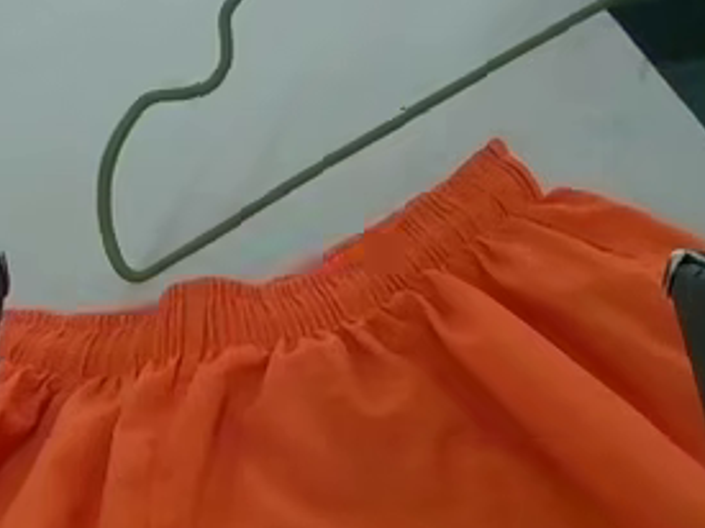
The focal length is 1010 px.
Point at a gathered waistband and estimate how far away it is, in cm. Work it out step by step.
Location: (208, 316)
Edges: (36, 368), (538, 191)
Apparent span = √((538 − 36)² + (368 − 191)²) = 532 px
Actual span ≈ 17.4 cm
Depth = focal length × actual span ÷ apparent span = 1010 × 17.4 ÷ 532 = 33.0 cm
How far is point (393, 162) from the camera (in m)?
0.377
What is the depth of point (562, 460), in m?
0.249
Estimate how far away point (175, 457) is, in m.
0.286
